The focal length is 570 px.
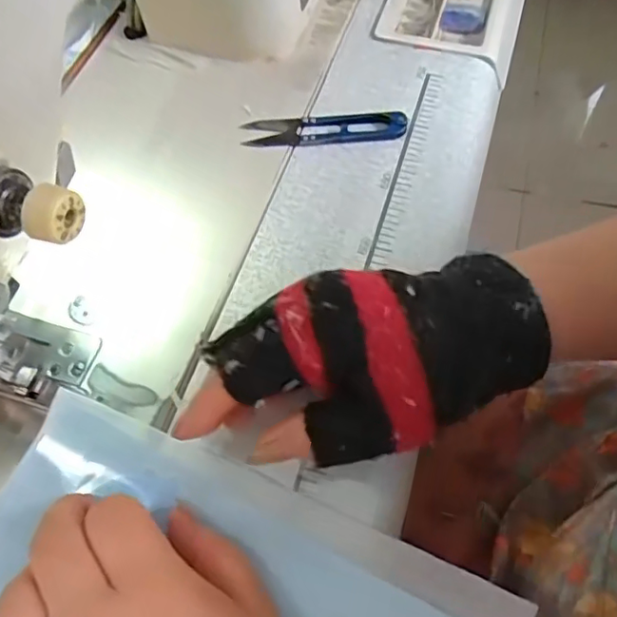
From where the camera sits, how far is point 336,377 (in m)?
0.218

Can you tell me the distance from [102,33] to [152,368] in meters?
0.285

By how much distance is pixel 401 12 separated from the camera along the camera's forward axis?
0.439 metres

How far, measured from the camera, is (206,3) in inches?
14.94

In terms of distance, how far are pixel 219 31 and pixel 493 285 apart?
0.282 m

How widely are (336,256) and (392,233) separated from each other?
3.7cm

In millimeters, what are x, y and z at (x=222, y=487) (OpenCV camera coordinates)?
(-39, 81, 264)

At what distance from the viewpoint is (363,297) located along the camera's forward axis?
0.752ft

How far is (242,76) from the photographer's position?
40.6cm

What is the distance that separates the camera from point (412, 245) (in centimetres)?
33.2

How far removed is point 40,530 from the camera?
0.226 metres

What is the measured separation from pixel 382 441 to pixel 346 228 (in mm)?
153

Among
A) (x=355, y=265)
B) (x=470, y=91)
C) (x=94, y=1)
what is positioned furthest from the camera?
(x=94, y=1)

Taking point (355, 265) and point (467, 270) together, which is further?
point (355, 265)

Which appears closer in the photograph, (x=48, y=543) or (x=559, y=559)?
(x=48, y=543)

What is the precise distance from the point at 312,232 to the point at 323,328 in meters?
0.130

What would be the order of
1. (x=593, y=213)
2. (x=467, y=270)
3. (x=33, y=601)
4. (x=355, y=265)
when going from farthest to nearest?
(x=593, y=213)
(x=355, y=265)
(x=467, y=270)
(x=33, y=601)

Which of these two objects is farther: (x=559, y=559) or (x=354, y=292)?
(x=559, y=559)

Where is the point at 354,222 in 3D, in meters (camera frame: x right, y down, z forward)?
(0.027, -0.051, 0.340)

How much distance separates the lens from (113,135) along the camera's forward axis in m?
0.409

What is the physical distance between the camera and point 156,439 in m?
0.276

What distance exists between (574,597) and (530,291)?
0.196 meters

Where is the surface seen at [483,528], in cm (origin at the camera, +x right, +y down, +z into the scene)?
(13.3, 16.7, 44.0)
